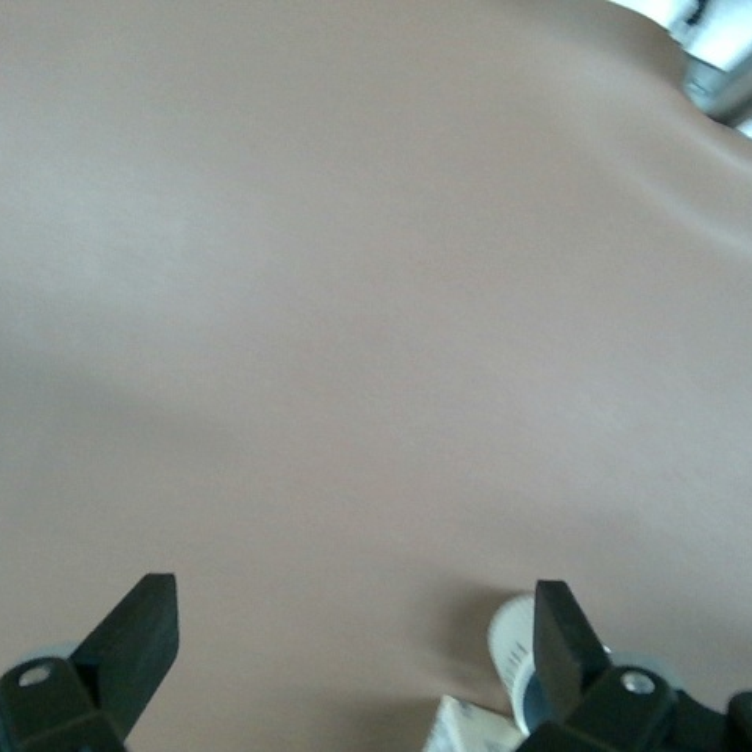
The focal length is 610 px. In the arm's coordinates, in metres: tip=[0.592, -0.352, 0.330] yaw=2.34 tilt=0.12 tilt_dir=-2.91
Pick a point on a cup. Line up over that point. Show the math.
Cup: at (511, 646)
Where the gripper would land: (358, 465)
Gap right in the picture ≈ 0.110 m
Gap up in the picture ≈ -0.128 m
Picture right, in the arm's axes = (cos(yaw), sin(yaw)) = (cos(2.34), sin(2.34)) = (-0.696, 0.718)
Picture up, in the arm's axes = (-sin(yaw), cos(yaw)) = (-0.718, -0.696)
Move = gap right × picture right + gap up × picture up = 0.110 × (-0.696, 0.718) + (-0.128) × (-0.718, -0.696) = (0.015, 0.168) m
New position = tip + move = (0.592, -0.352) + (0.015, 0.168) = (0.607, -0.184) m
Distance to move = √(0.015² + 0.168²) = 0.169 m
Lined up already (within 0.02 m)? 0.169 ≥ 0.02, so no
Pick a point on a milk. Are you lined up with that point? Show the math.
Milk: at (472, 730)
Where the gripper would land: (358, 465)
Gap right in the picture ≈ 0.091 m
Gap up in the picture ≈ -0.223 m
Picture right, in the arm's axes = (cos(yaw), sin(yaw)) = (cos(2.34), sin(2.34)) = (-0.696, 0.718)
Picture up, in the arm's axes = (-sin(yaw), cos(yaw)) = (-0.718, -0.696)
Move = gap right × picture right + gap up × picture up = 0.091 × (-0.696, 0.718) + (-0.223) × (-0.718, -0.696) = (0.097, 0.221) m
New position = tip + move = (0.592, -0.352) + (0.097, 0.221) = (0.689, -0.131) m
Distance to move = √(0.097² + 0.221²) = 0.241 m
Lined up (within 0.02 m)? 0.241 ≥ 0.02, so no
